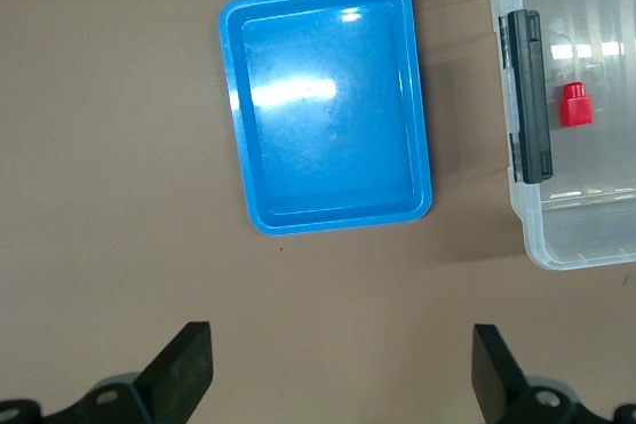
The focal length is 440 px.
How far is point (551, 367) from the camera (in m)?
0.69
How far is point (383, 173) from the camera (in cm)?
65.0
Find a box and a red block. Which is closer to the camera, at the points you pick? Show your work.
Box: at (622, 241), depth ≈ 52.4 cm
Red block: at (573, 105), depth ≈ 58.7 cm
Depths: 52.4 < 58.7
Answer: box
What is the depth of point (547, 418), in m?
0.10
